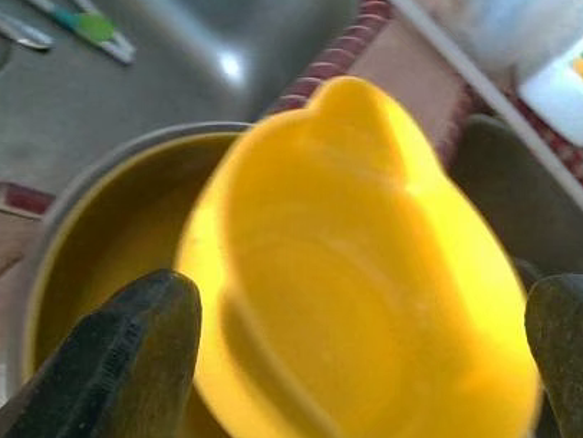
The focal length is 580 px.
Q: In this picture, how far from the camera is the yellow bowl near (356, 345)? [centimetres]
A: 19.5cm.
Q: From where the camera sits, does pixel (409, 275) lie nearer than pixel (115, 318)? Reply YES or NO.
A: NO.
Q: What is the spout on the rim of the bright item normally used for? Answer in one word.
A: Pouring
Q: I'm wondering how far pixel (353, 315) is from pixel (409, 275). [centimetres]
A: 2.7cm.
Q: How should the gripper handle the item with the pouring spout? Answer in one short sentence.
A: Grip it gently by its sides and keep it level so nothing spills.
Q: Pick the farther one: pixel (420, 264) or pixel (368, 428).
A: Pixel (420, 264).
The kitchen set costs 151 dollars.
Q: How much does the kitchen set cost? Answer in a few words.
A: 151 dollars
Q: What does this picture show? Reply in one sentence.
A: A bright yellow bowl with a pouring spout is held between two dark gripper fingers above another round container, beside what looks like a metal sink.
